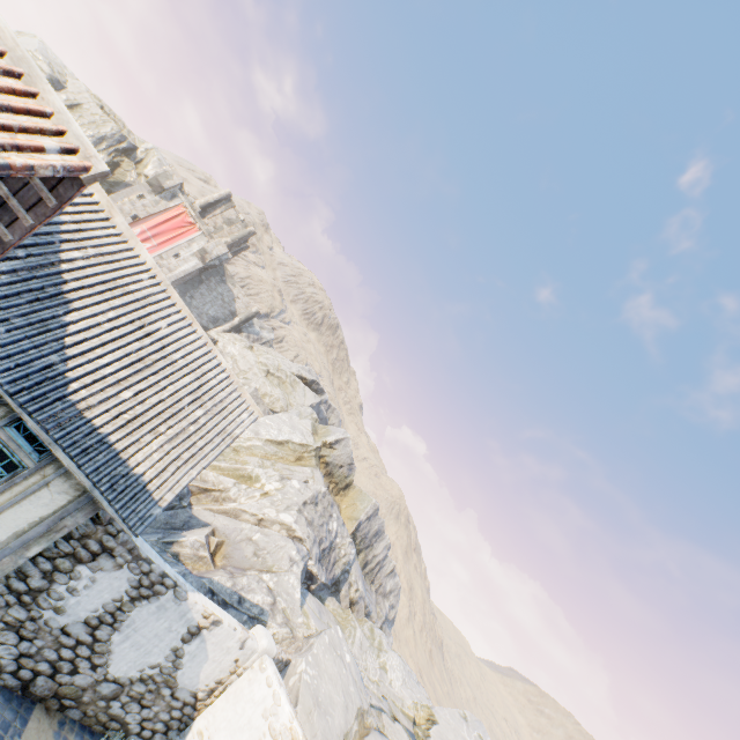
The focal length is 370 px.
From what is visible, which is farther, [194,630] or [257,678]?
[257,678]

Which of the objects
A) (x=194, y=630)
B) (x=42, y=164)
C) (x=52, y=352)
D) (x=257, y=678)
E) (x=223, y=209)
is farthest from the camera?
(x=223, y=209)

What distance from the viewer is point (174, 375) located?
8.14 metres

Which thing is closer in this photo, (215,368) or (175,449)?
(175,449)

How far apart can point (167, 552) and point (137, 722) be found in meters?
6.70

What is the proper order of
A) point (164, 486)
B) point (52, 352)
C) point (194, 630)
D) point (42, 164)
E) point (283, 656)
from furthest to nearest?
1. point (283, 656)
2. point (194, 630)
3. point (164, 486)
4. point (52, 352)
5. point (42, 164)

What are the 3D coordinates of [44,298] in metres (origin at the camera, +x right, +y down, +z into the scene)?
(-5.85, -1.28, 6.64)

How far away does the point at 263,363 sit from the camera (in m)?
38.8

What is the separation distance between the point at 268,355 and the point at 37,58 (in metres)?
34.5

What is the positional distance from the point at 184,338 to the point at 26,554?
4.78m

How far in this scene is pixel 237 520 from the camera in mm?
17797

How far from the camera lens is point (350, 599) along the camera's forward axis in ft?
83.5

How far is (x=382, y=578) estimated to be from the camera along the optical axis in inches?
1324

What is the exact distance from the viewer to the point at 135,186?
35031 mm

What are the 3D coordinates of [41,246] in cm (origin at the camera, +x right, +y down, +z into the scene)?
(-613, -230, 690)

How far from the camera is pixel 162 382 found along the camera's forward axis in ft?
25.8

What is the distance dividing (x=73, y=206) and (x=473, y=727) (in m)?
25.0

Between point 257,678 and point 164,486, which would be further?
point 257,678

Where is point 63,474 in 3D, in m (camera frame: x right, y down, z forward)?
(-5.28, 1.80, 6.37)

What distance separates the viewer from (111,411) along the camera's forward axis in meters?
6.88

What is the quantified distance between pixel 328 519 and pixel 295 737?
15.0m

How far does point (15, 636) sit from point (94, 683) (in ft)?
6.72

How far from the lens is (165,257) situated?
3616 centimetres
